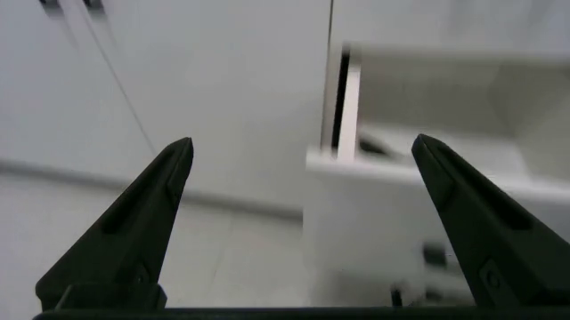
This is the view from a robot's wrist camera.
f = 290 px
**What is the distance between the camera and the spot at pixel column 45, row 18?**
44 cm

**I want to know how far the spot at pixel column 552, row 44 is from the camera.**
35 cm

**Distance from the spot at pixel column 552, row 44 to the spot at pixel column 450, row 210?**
40 cm

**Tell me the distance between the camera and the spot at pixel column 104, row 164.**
66 cm

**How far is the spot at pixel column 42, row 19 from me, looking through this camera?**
44 cm

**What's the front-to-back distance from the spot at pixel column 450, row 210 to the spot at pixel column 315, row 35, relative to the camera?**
28 cm

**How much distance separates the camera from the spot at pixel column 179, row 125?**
54 cm

